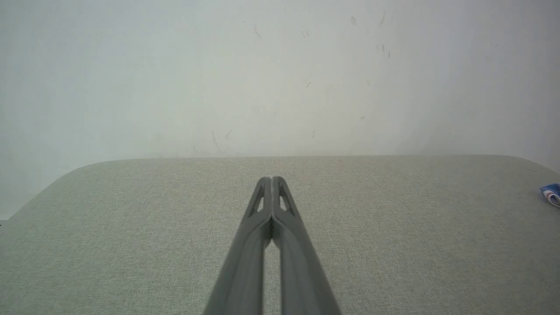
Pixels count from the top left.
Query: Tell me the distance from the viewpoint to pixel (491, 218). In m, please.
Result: around 0.296 m
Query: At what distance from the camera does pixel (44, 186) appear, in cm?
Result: around 63.3 cm
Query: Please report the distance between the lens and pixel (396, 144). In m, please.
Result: around 0.617 m
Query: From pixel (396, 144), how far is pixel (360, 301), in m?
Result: around 0.526 m
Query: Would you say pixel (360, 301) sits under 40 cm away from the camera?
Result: yes
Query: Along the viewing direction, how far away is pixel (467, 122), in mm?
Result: around 591 mm
